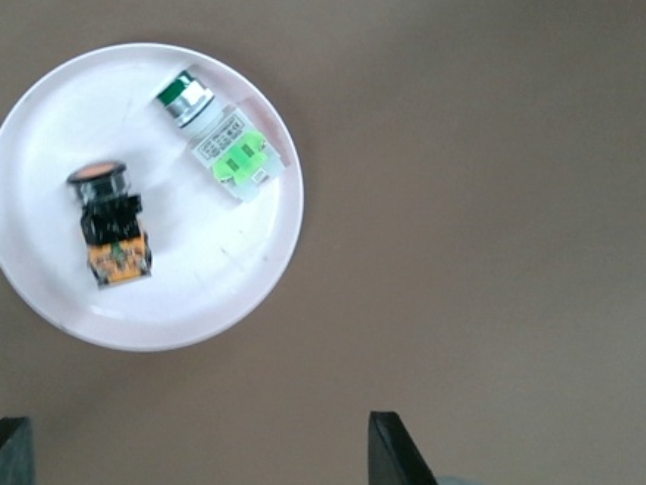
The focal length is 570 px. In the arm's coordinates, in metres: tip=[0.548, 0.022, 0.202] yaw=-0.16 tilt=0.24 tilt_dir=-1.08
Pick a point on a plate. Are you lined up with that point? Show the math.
Plate: at (191, 279)
Spot straight below the gripper: (174, 225)
Error right in the picture ≈ 0.008 m
Error up in the picture ≈ -0.037 m
Picture right, in the arm's axes = (cos(yaw), sin(yaw)) = (cos(-0.16), sin(-0.16)) = (0.987, -0.159)
Picture up, in the arm's axes = (-sin(yaw), cos(yaw)) = (0.159, 0.987)
Move = error right × picture right + error up × picture up = 0.008 × (0.987, -0.159) + (-0.037) × (0.159, 0.987) = (0.002, -0.038) m
New position = tip + move = (0.548, 0.022) + (0.002, -0.038) = (0.550, -0.016) m
Length of the move = √(0.002² + (-0.038)²) = 0.038 m
Lined up (within 0.02 m)? 0.038 ≥ 0.02, so no
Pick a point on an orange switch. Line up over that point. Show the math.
Orange switch: at (107, 224)
Spot straight below the gripper: (174, 225)
Error right in the picture ≈ -0.039 m
Error up in the picture ≈ 0.011 m
Picture right, in the arm's axes = (cos(yaw), sin(yaw)) = (cos(-0.16), sin(-0.16)) = (0.987, -0.159)
Picture up, in the arm's axes = (-sin(yaw), cos(yaw)) = (0.159, 0.987)
Move = error right × picture right + error up × picture up = -0.039 × (0.987, -0.159) + 0.011 × (0.159, 0.987) = (-0.037, 0.017) m
New position = tip + move = (0.548, 0.022) + (-0.037, 0.017) = (0.511, 0.039) m
Length of the move = √((-0.037)² + 0.017²) = 0.041 m
Already lined up (within 0.02 m)? 0.041 ≥ 0.02, so no
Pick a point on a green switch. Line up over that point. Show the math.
Green switch: at (218, 135)
Spot straight below the gripper: (174, 225)
Error right in the picture ≈ 0.025 m
Error up in the picture ≈ 0.059 m
Picture right, in the arm's axes = (cos(yaw), sin(yaw)) = (cos(-0.16), sin(-0.16)) = (0.987, -0.159)
Picture up, in the arm's axes = (-sin(yaw), cos(yaw)) = (0.159, 0.987)
Move = error right × picture right + error up × picture up = 0.025 × (0.987, -0.159) + 0.059 × (0.159, 0.987) = (0.034, 0.054) m
New position = tip + move = (0.548, 0.022) + (0.034, 0.054) = (0.582, 0.076) m
Length of the move = √(0.034² + 0.054²) = 0.064 m
Already lined up (within 0.02 m)? 0.064 ≥ 0.02, so no
